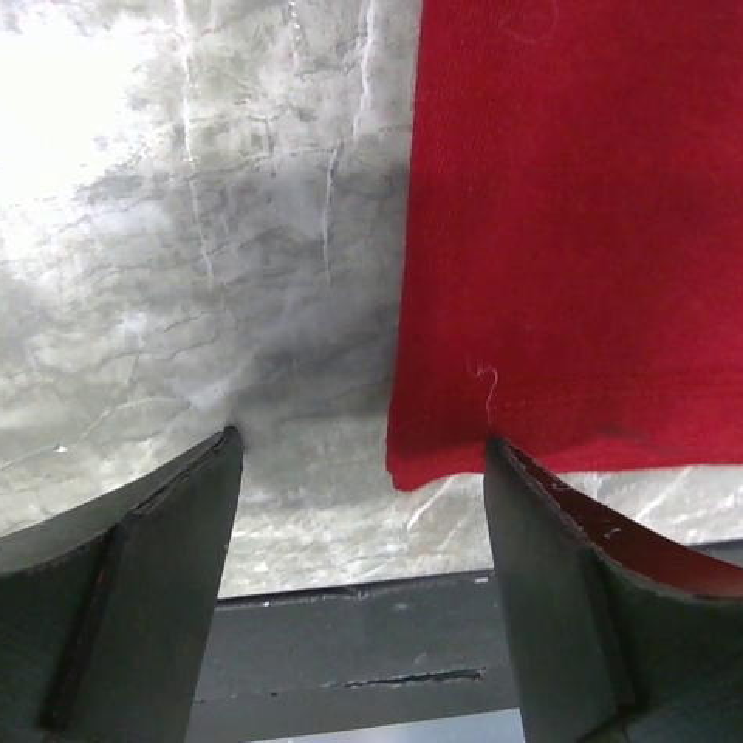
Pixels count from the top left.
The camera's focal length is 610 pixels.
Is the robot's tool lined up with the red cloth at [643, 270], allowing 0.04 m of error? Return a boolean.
False

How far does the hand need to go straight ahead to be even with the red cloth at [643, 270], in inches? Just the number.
0.6

